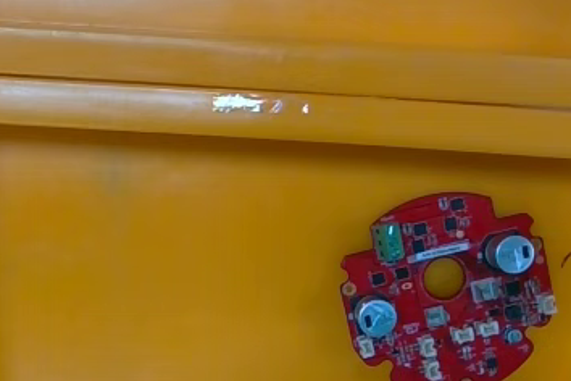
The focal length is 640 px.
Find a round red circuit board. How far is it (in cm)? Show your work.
Pixel: (445, 293)
Edge pixels: (348, 317), (549, 271)
Span in pixels = √((549 - 348)² + (317 - 271)²) = 206 px
Physical span ≈ 9.0 cm
Distance from the camera = focal length × physical span / span in pixels = 640 × 9.0 / 206 = 28.0 cm
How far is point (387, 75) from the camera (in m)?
0.202
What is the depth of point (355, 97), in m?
0.204
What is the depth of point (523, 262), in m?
0.262
